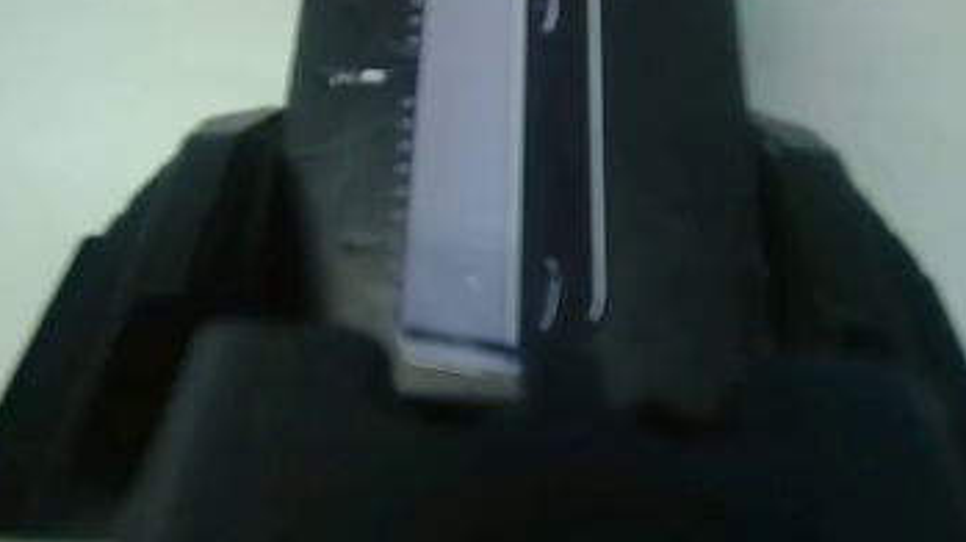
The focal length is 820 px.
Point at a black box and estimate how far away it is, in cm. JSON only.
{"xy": [521, 134], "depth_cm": 9.5}
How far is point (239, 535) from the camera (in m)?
0.047
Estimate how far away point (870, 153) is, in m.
0.180
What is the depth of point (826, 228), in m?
0.087
